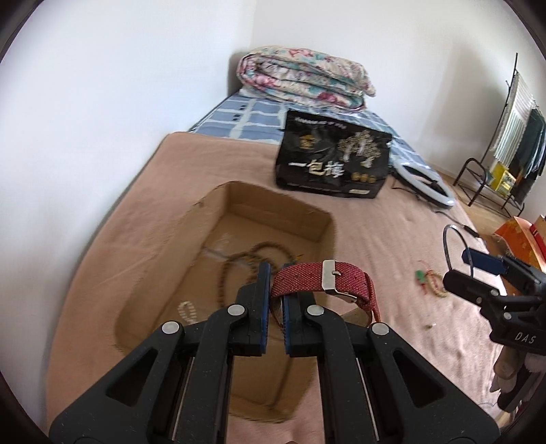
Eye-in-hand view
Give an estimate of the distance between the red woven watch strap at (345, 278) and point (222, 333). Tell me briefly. Just about 0.058 metres.
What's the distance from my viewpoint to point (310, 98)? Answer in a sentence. It's about 0.983 metres away.
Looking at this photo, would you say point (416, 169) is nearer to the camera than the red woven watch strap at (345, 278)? no
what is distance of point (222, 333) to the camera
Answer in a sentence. It's roughly 0.065 metres from the lens.
